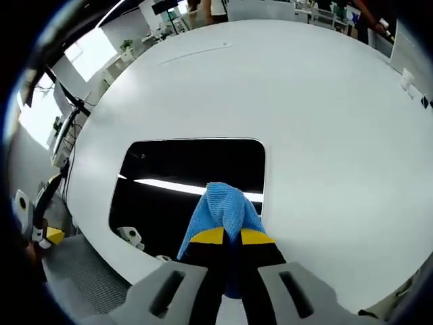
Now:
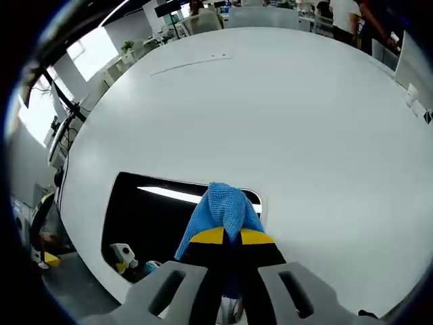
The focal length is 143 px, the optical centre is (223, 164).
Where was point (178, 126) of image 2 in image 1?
[185, 102]
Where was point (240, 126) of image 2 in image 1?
[240, 98]
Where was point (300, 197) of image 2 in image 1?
[297, 149]
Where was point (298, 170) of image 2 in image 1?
[293, 129]
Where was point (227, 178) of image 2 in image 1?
[231, 136]
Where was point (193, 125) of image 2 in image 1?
[198, 100]
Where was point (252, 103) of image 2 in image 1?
[250, 81]
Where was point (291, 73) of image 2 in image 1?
[284, 57]
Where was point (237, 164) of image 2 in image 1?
[239, 125]
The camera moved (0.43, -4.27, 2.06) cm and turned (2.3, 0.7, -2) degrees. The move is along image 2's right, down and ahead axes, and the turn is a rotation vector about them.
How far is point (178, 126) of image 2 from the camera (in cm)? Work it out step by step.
Same point in image 1: (185, 102)
Lens distortion: too large to triangulate
Estimated depth ≈ 21.4 cm
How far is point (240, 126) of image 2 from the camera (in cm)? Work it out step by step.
Same point in image 1: (240, 98)
Lens distortion: too large to triangulate
Estimated depth ≈ 18.8 cm
